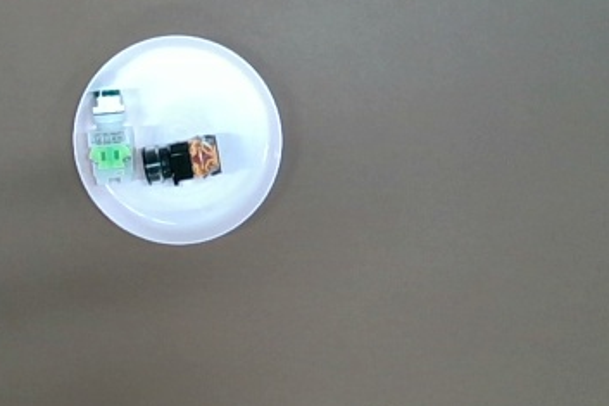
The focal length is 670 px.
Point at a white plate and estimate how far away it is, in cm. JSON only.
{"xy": [187, 87], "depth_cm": 59.5}
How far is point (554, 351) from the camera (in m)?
0.629
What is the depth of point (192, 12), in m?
0.589
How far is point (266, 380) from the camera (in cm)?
64.0
